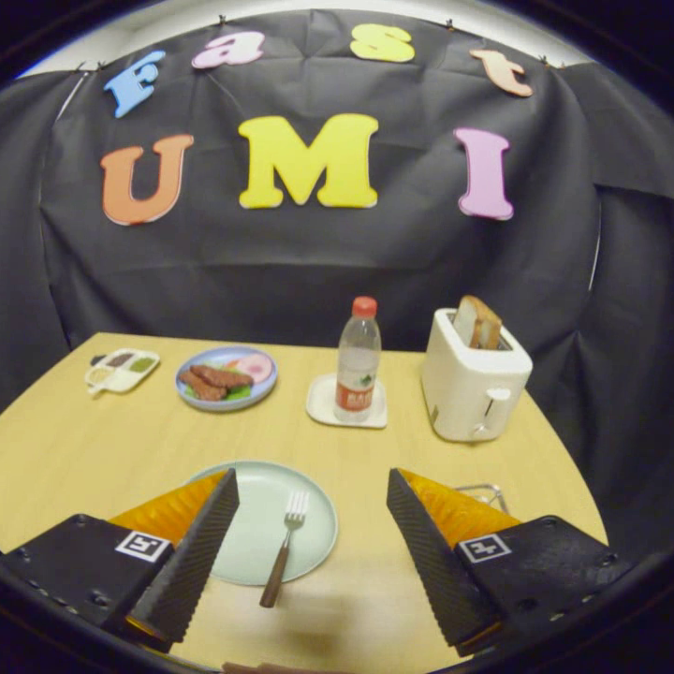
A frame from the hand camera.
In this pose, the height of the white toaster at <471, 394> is 7 inches.
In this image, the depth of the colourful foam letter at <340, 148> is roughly 24 inches.
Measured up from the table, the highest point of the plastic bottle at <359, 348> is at 9 inches.
